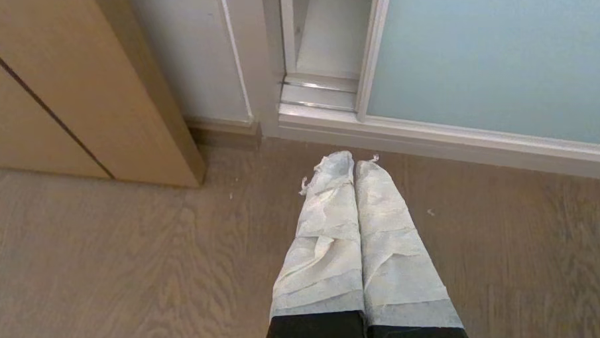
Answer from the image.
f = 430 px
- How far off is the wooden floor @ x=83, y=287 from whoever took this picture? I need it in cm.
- ~72.2cm
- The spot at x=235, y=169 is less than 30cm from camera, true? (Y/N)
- N
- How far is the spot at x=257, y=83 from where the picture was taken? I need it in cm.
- ~69.3cm
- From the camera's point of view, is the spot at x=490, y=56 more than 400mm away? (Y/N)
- Y
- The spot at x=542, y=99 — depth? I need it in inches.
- ~26.0in
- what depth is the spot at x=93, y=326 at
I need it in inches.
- ~27.4in
